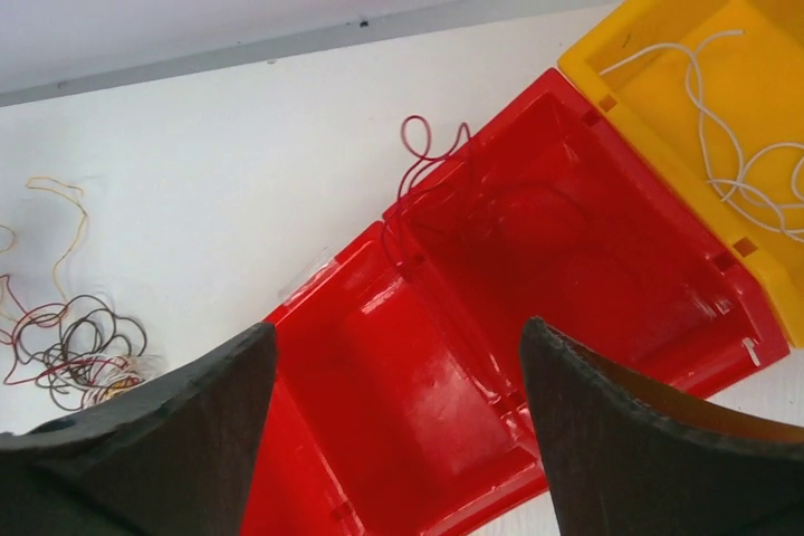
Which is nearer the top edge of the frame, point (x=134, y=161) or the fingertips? point (x=134, y=161)
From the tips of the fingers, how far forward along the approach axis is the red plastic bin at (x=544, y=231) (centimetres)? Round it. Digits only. 14
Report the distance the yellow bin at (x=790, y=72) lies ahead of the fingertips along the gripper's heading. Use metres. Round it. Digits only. 0.17
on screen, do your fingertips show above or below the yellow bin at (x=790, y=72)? below
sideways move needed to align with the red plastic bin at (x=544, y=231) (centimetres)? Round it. 9 right
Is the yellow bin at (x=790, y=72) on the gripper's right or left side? right
